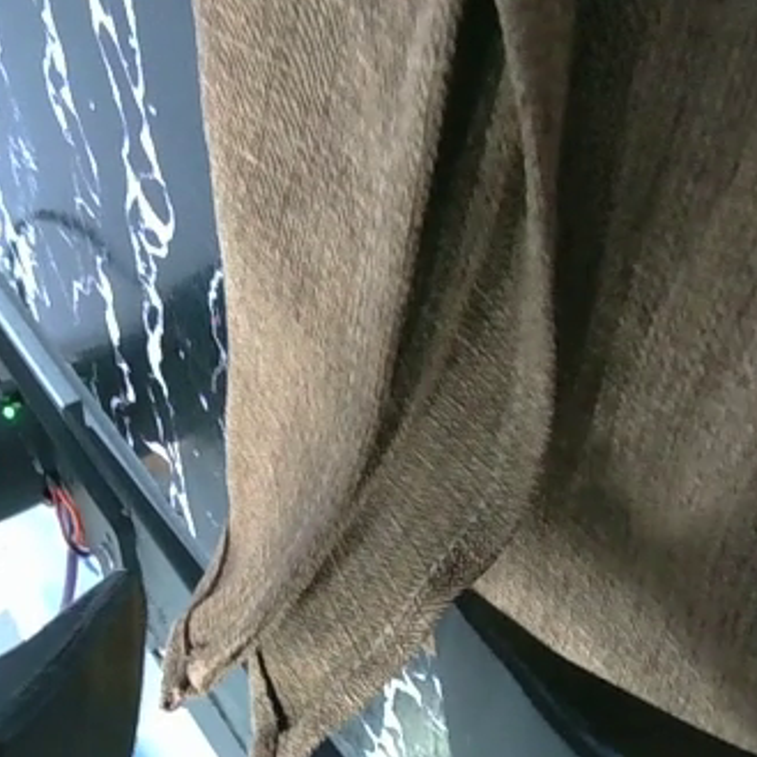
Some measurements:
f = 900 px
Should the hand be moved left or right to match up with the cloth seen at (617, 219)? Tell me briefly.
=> Hmm, right.
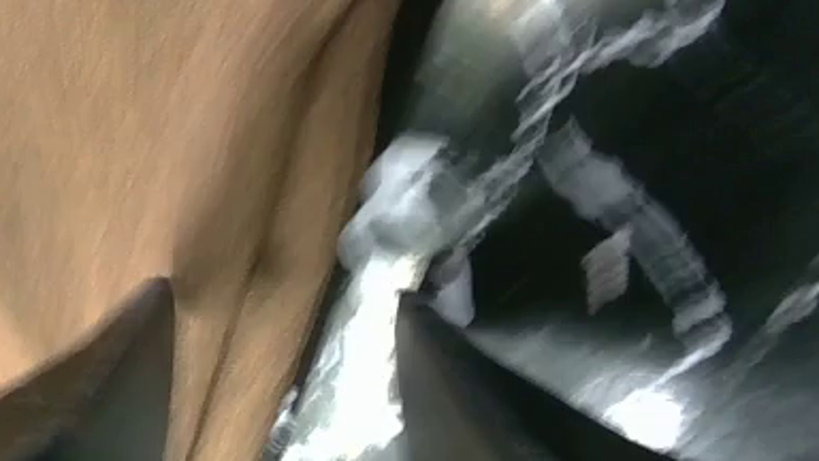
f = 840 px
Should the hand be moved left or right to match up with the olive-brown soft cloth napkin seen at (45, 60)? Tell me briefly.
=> Hmm, left.
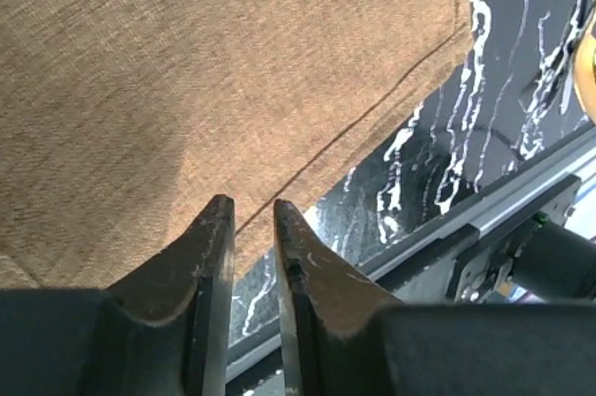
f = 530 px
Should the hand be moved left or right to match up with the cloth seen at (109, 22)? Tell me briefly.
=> Hmm, left.
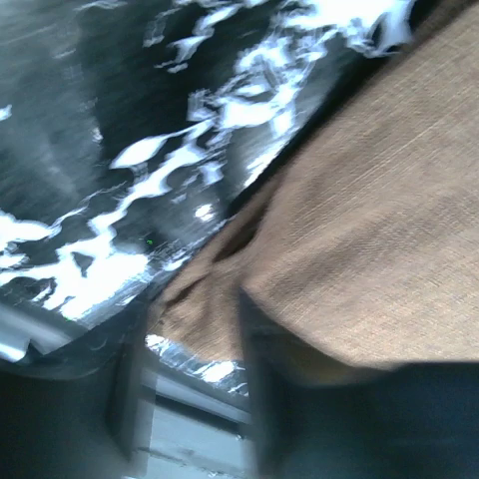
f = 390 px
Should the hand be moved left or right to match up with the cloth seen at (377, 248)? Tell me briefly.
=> Hmm, right.
